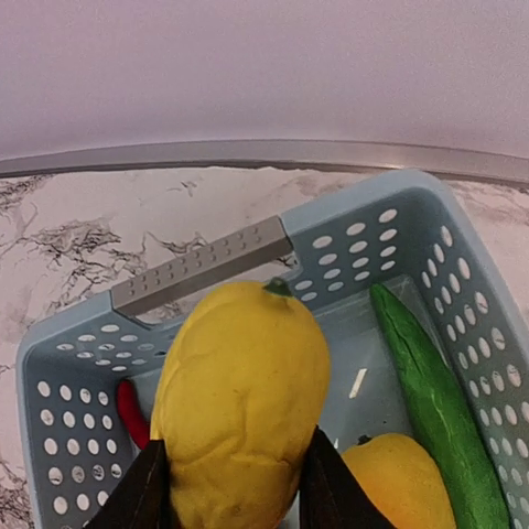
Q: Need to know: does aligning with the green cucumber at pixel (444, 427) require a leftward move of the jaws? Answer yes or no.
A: no
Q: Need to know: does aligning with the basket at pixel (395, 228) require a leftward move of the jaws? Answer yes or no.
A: no
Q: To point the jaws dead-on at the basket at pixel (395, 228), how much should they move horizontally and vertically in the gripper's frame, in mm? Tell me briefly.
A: It's 72 mm right and 32 mm up.
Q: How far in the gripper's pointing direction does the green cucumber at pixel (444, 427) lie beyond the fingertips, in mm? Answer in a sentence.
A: Looking down the gripper's axis, the fingertips are behind the green cucumber at pixel (444, 427) by 32 mm.
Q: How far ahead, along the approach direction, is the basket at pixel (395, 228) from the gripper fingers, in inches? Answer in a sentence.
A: Measured along the approach axis, the fingertips are short of the basket at pixel (395, 228) by 3.2 in.
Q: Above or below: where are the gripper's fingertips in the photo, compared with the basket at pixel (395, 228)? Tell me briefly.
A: In the photo, the gripper's fingertips are below the basket at pixel (395, 228).
